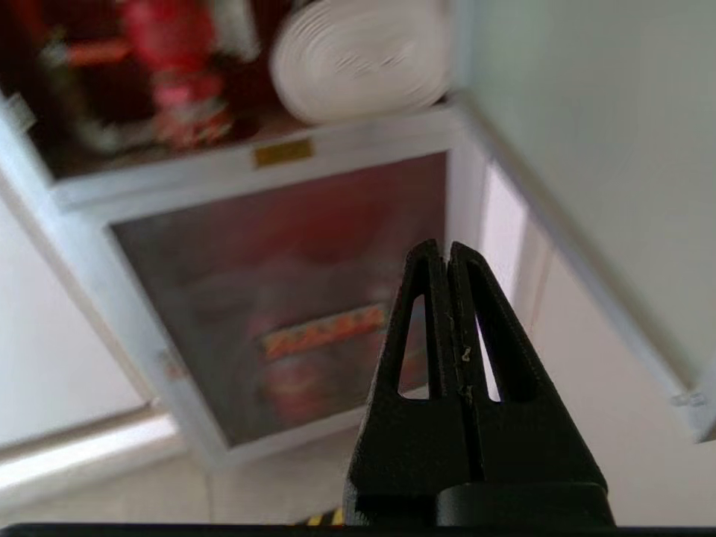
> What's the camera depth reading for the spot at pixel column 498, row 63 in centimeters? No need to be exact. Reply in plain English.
The estimated depth of the spot at pixel column 498, row 63 from the camera is 60 centimetres.
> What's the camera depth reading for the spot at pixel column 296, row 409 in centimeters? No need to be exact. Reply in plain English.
The estimated depth of the spot at pixel column 296, row 409 from the camera is 115 centimetres.
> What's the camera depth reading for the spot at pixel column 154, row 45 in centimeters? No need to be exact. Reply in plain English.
The estimated depth of the spot at pixel column 154, row 45 from the camera is 65 centimetres.
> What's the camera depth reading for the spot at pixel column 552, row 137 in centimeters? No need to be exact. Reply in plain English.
The estimated depth of the spot at pixel column 552, row 137 from the camera is 50 centimetres.
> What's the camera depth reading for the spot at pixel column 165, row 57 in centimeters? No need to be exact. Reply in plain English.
The estimated depth of the spot at pixel column 165, row 57 from the camera is 66 centimetres.
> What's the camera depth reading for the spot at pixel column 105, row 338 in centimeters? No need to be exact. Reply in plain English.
The estimated depth of the spot at pixel column 105, row 338 from the camera is 114 centimetres.
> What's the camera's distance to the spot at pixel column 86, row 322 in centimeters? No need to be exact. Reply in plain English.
Relative to the camera, the spot at pixel column 86, row 322 sits at a depth of 110 centimetres.
